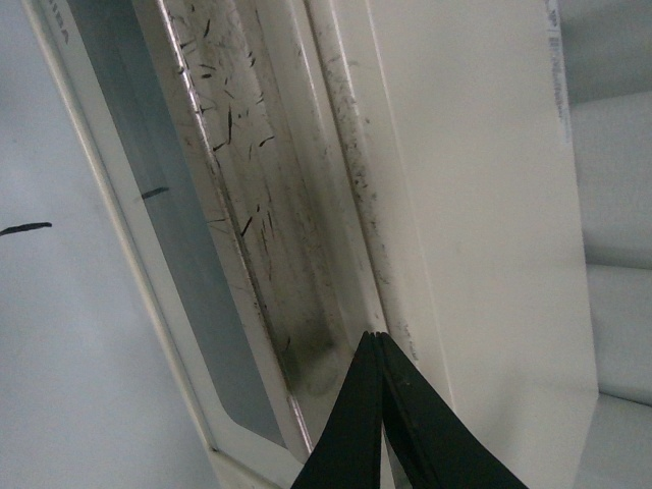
The direct distance between the scuffed handle at (254, 203) and the point at (391, 383) works out to 4.9 cm.
From where the picture was taken, the scuffed handle at (254, 203) is about 9.3 cm away.
The camera sees the point at (206, 65) at a depth of 8.6 cm.
The range from the camera to the point at (148, 441) is 25.6 cm.
